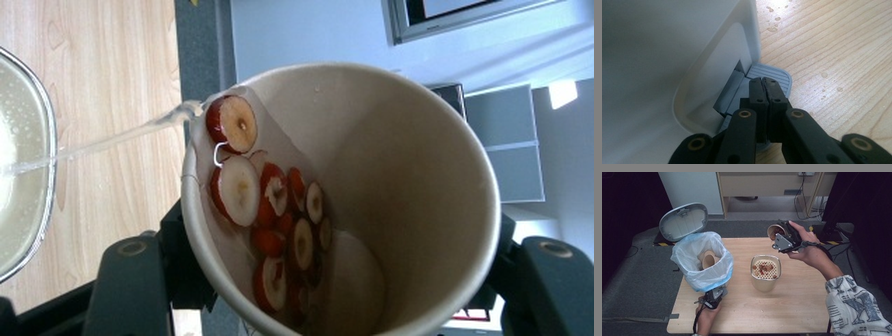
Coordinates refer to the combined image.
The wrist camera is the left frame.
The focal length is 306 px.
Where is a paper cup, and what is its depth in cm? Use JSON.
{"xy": [350, 203], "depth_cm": 13.7}
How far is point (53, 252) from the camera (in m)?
0.30
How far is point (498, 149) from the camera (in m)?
1.71
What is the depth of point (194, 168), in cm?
7.3
